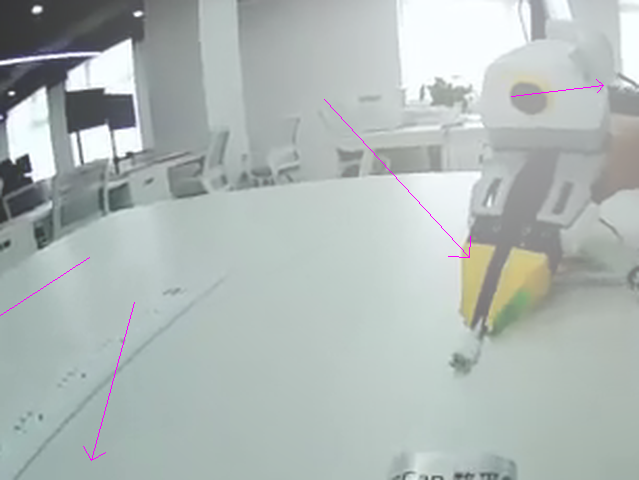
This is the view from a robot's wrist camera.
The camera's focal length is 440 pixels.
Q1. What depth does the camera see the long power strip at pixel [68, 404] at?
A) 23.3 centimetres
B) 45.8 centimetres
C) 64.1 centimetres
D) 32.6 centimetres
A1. A

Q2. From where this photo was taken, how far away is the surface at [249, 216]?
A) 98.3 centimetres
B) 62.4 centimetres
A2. B

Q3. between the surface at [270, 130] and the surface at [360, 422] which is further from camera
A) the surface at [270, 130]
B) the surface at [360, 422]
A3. A

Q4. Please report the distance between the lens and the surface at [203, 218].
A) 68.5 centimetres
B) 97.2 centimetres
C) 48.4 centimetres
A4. A

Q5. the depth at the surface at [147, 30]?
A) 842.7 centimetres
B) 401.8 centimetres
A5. B

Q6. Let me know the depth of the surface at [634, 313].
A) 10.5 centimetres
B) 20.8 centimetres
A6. B

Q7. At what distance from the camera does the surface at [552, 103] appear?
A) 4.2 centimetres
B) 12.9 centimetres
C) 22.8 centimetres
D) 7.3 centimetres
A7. C

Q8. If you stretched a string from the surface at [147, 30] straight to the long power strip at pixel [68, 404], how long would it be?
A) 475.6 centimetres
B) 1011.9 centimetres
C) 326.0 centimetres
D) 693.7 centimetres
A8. A

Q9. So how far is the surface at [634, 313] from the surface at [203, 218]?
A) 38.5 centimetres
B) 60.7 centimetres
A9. B

